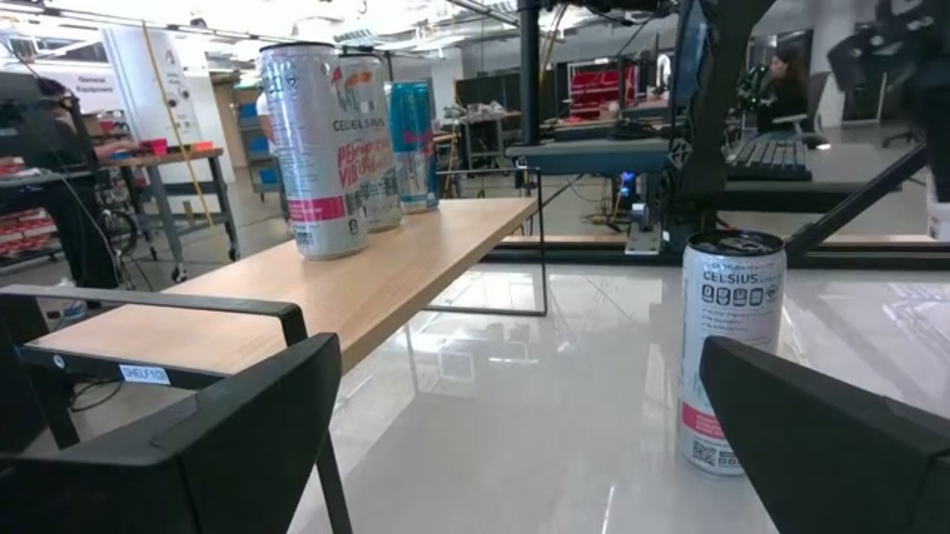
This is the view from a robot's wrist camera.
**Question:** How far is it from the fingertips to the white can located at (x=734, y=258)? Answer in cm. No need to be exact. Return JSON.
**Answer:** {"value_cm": 21}

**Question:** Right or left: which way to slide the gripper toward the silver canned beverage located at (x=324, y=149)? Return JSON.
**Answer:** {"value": "left"}

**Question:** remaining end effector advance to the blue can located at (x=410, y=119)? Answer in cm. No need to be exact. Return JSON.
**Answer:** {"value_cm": 42}

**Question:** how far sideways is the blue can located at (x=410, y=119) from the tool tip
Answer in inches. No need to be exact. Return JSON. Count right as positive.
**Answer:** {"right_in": -3}

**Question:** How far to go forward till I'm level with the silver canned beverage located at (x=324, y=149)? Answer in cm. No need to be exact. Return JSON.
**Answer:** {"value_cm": 26}

